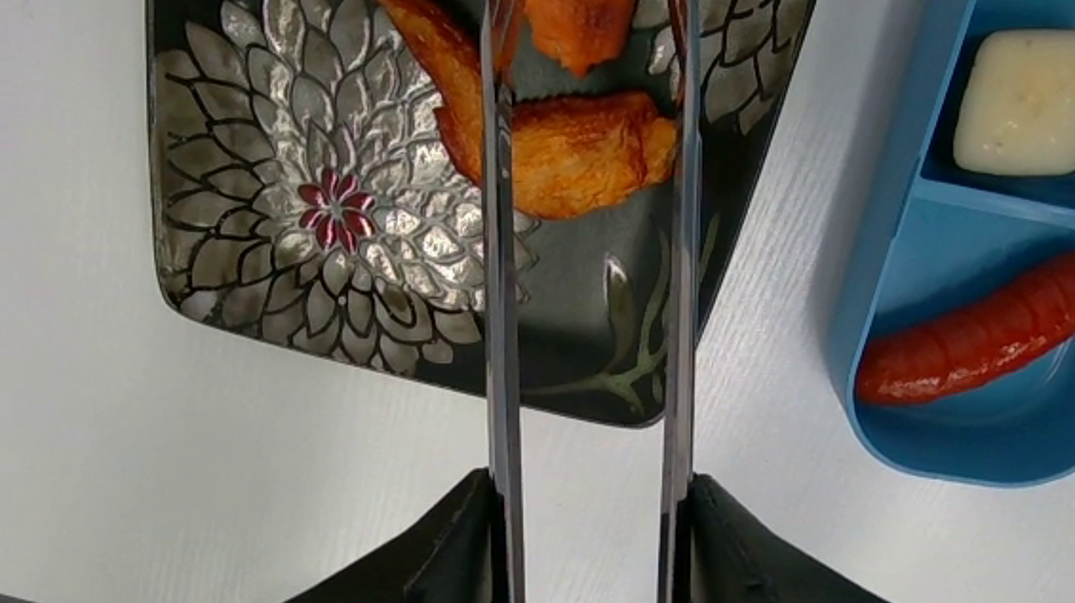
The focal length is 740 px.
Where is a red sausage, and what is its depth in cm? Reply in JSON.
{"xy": [952, 354], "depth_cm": 25.9}
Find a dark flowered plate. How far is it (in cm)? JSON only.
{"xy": [318, 217], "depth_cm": 26.5}
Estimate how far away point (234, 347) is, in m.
0.30
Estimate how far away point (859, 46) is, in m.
0.24
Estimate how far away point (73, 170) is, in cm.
27.1
